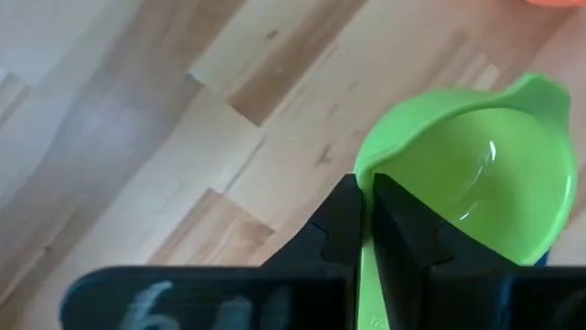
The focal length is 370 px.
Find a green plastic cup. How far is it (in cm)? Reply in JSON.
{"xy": [472, 147], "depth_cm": 12.5}
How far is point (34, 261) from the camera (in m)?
0.18
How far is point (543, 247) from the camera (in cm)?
11.4
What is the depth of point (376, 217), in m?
0.09
